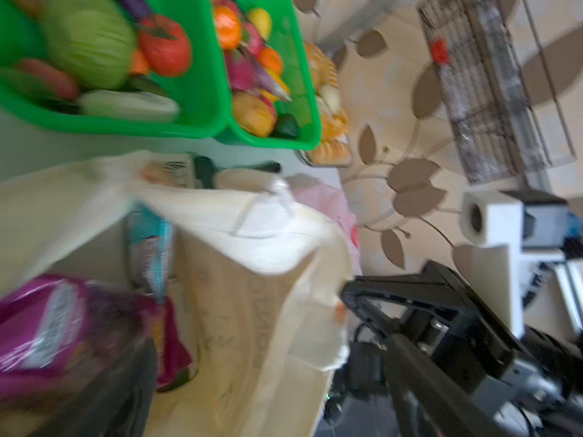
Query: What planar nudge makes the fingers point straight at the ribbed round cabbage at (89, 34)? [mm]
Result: Left by 192 millimetres / up by 109 millimetres.
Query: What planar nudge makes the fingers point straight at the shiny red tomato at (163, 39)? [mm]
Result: Left by 147 millimetres / up by 110 millimetres.
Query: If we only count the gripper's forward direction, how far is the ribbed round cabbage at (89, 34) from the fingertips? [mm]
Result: ~269 millimetres.
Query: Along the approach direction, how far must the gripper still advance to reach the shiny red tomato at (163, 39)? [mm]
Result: ~366 millimetres.
